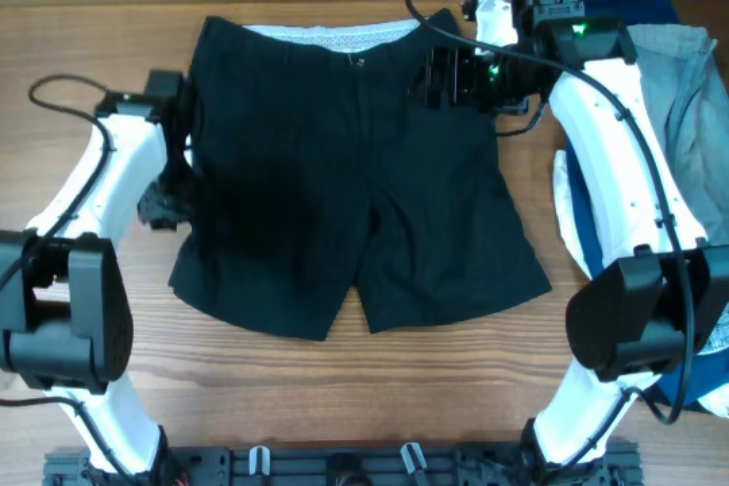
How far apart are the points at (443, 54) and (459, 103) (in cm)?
6.1
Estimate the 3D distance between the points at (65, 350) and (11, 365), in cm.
5.1
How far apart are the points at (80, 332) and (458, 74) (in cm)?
47.7
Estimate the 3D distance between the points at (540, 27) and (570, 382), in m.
0.34
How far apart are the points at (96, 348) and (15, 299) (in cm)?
7.1
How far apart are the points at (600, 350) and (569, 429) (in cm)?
17.0
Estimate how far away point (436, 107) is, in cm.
71.3
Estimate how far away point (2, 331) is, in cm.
47.7
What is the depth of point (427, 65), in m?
0.71
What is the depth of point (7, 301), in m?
0.47
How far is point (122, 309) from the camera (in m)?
0.51
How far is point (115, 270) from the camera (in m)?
0.48
